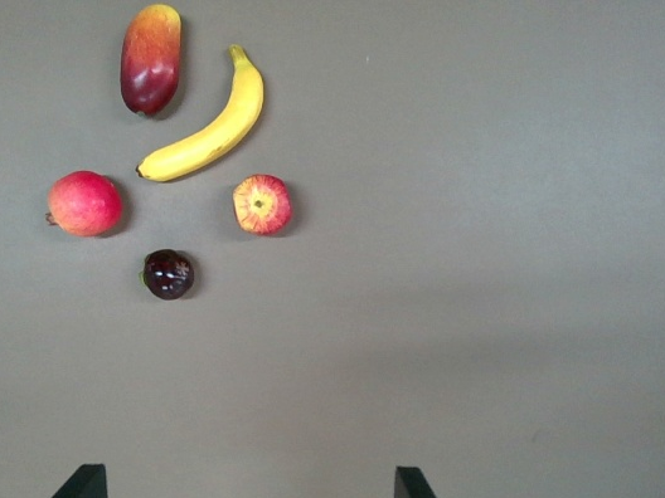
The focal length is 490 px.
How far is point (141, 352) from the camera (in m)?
0.634
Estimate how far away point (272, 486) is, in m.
0.658
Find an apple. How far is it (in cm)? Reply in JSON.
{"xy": [261, 200], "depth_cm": 54.4}
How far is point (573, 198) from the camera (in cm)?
60.0
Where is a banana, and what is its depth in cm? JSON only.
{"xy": [203, 147], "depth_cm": 56.1}
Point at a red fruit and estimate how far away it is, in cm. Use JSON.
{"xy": [85, 204], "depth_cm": 54.6}
